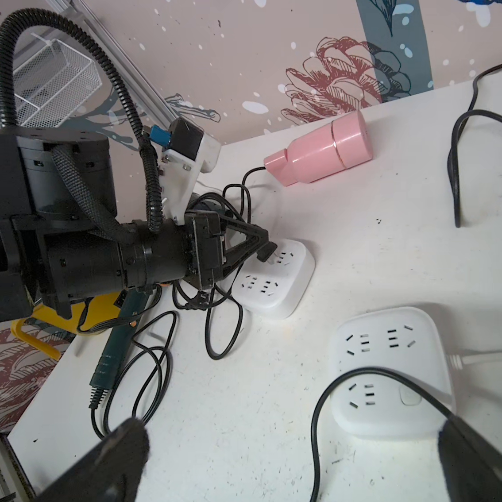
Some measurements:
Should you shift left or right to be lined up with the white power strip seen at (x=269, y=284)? I'm going with left.
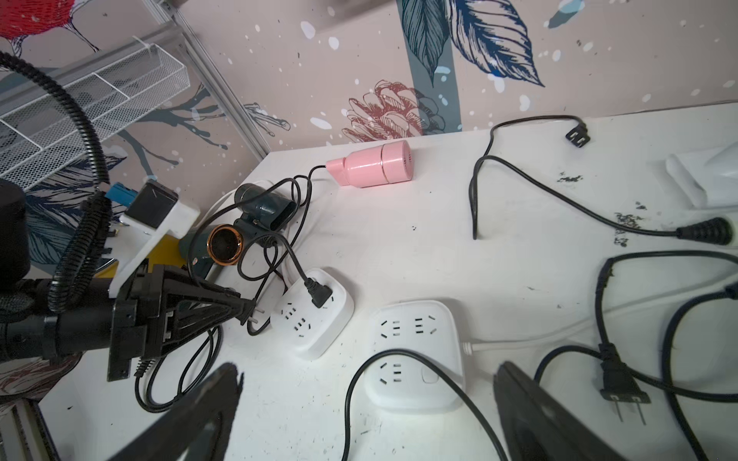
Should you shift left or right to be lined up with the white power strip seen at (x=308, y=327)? I'm going with left.
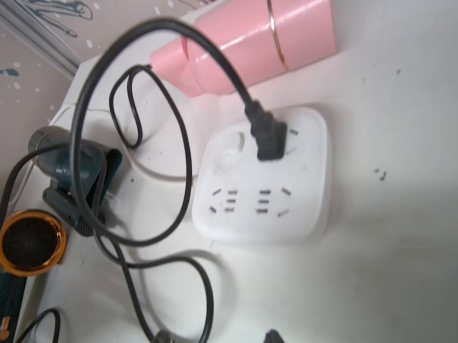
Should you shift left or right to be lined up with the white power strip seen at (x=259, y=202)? I'm going with right.
